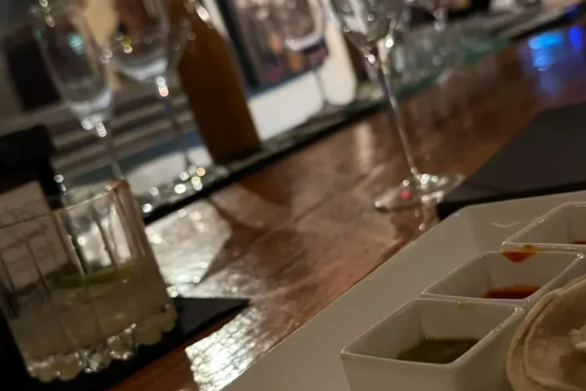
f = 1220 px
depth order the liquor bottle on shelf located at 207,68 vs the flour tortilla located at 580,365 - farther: the liquor bottle on shelf
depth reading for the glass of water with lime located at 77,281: 0.68m
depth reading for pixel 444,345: 0.58m
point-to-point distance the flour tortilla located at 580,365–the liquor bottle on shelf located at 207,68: 0.77m
